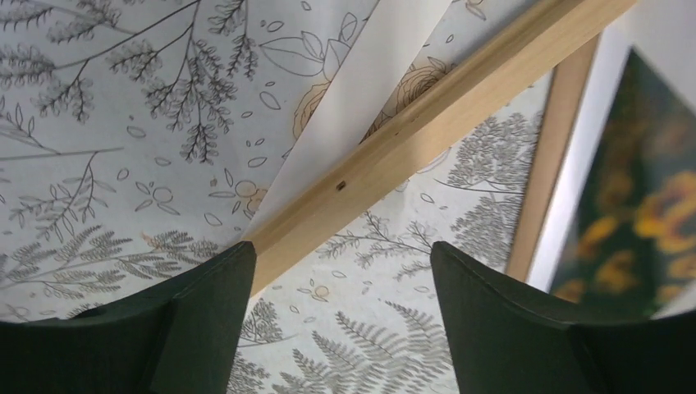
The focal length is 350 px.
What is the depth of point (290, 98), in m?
0.148
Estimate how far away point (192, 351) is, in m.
0.085
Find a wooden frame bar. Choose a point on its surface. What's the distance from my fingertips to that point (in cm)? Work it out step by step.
Where the fingertips would meet: at (344, 245), depth ≈ 14.9 cm
Wooden frame bar: at (559, 24), depth ≈ 14.2 cm
Ahead = object depth - fingertip depth = 14.2 - 14.9 = -0.7 cm
Right of the fingertips ≈ 8.8 cm
Down from the fingertips ≈ -9.1 cm
Distance = √(ahead² + right² + down²) = √((-0.7)² + 8.8² + (-9.1)²) = 12.7 cm
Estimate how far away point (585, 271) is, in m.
0.219
